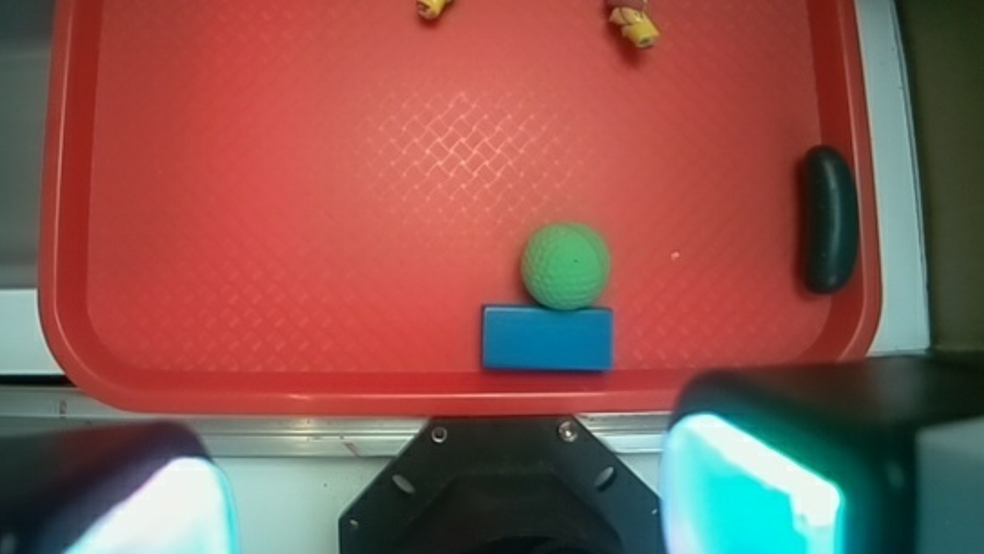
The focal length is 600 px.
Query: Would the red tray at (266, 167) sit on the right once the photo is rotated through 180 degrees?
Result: yes
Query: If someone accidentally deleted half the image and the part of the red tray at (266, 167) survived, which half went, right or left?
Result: right
